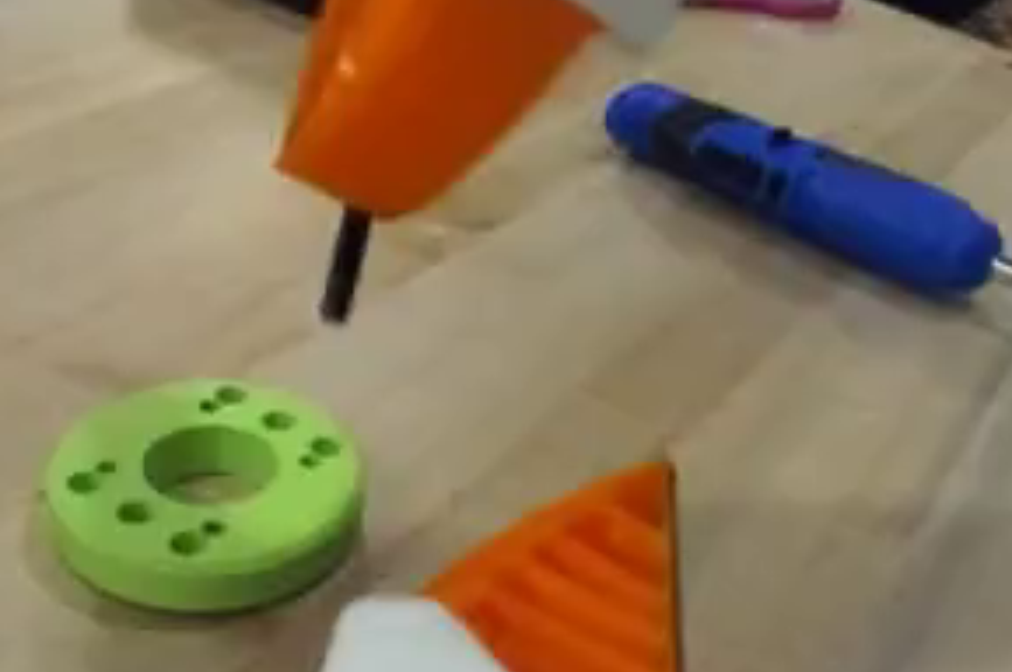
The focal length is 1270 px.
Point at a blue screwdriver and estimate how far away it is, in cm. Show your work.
Location: (887, 222)
Edges: (799, 235), (836, 152)
Size in pixels = sqrt((836 - 799)**2 + (235 - 152)**2) = 91 px
Actual size ~ 4.2 cm
Depth = focal length * actual size / size in pixels = 1270 * 4.2 / 91 = 58.6 cm
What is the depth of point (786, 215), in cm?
60.5
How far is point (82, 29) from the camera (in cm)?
63.8
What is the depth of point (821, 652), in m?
0.402
